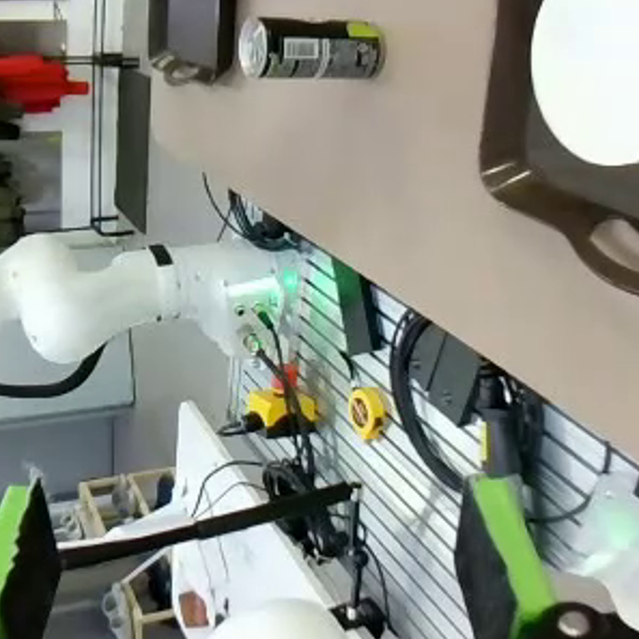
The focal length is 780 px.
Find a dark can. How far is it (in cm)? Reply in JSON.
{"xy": [282, 50], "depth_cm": 60.7}
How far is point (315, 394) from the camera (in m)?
1.137
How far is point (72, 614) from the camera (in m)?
3.866
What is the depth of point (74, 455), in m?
4.762
